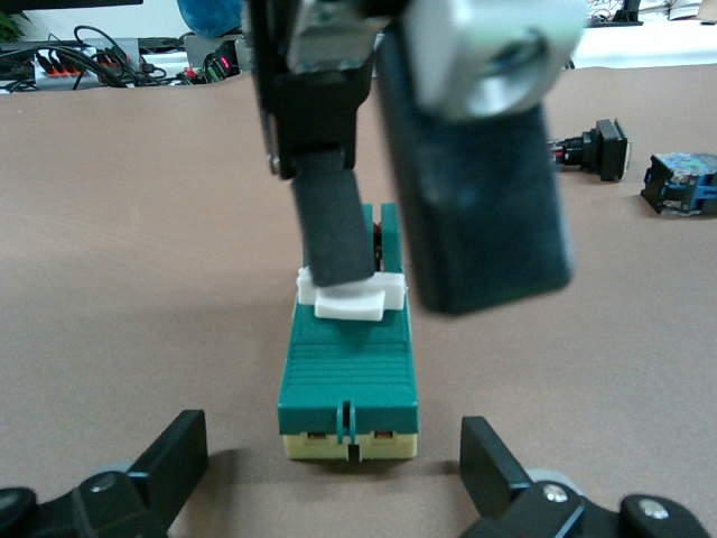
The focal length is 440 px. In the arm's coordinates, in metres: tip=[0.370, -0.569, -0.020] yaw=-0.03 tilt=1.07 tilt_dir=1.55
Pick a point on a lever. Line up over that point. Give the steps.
Lever: at (351, 300)
Where the gripper would land: (334, 438)
Offset right in the picture ≈ 0.008 m
Offset up in the picture ≈ 0.020 m
Picture right, in the arm's axes = (cos(yaw), sin(yaw)) = (cos(-0.03), sin(-0.03)) = (1.000, -0.030)
Picture up, in the arm's axes = (-sin(yaw), cos(yaw)) = (0.030, 1.000)
Move = offset right × picture right + offset up × picture up = 0.008 × (1.000, -0.030) + 0.020 × (0.030, 1.000) = (0.009, 0.020) m
Target = tip + move = (0.370, -0.569) + (0.009, 0.020) = (0.379, -0.549) m
Length of the move = √(0.009² + 0.020²) = 0.022 m
Lined up already (within 0.02 m)? 0.022 ≥ 0.02, so no
